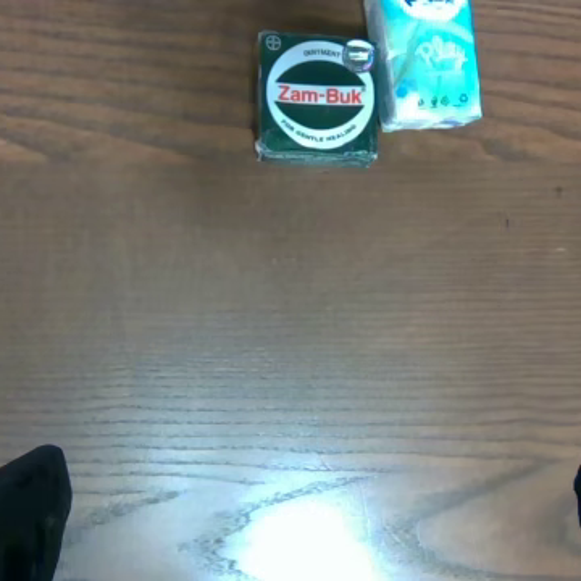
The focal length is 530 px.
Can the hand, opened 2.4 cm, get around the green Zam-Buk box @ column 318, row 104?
nope
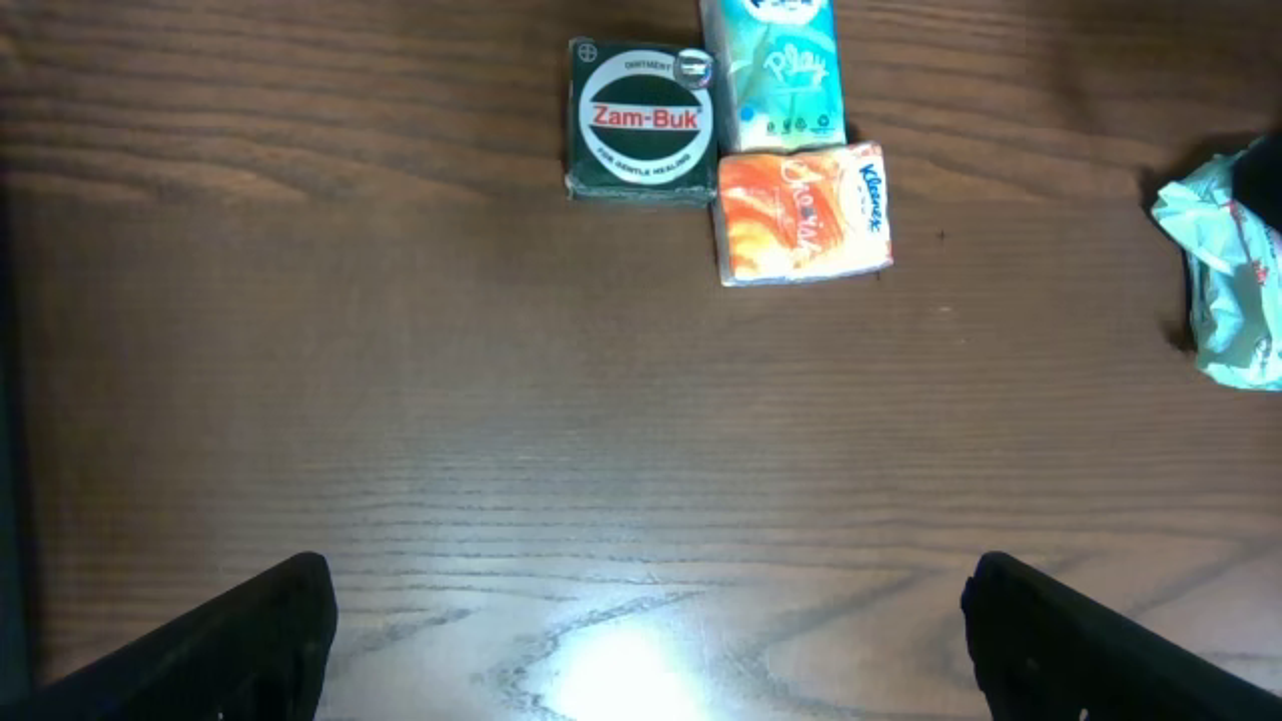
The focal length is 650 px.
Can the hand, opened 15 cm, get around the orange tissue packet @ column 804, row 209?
yep
